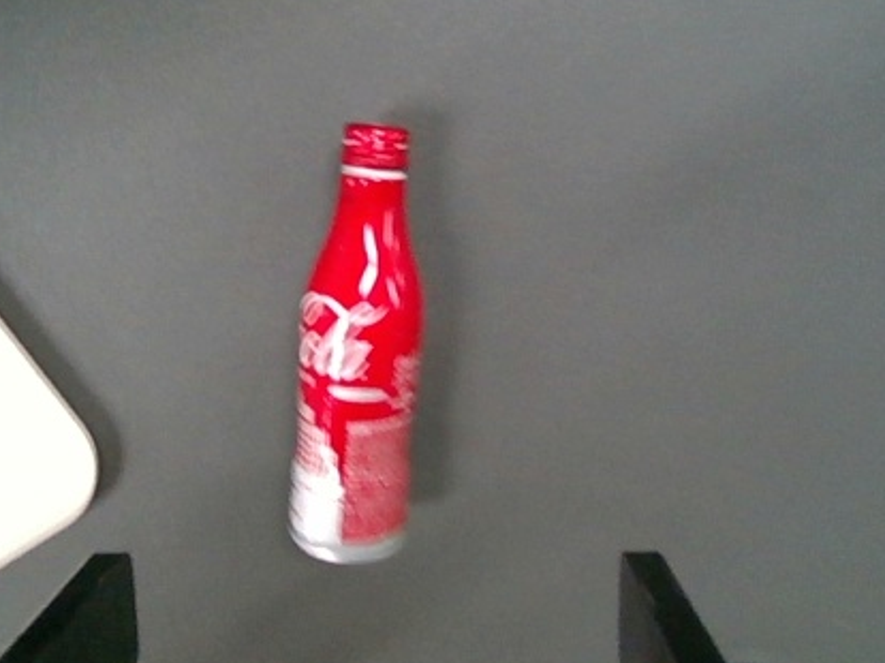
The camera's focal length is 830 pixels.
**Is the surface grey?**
Yes, it's grey.

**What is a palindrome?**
A palindrome is a word or phrase that reads the same forwards and backwards, such as "level".

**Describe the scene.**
A red bottle with white lettering and a red cap lies on a plain grey surface. Part of a white object with a rounded corner shows at the left edge. Two dark gripper fingers are visible at the bottom of the photo.

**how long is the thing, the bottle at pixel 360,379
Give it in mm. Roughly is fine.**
It comes to about 185 millimeters.

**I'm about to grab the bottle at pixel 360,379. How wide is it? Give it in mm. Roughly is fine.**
I'd estimate 50 millimeters.

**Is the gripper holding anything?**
No, it's empty.

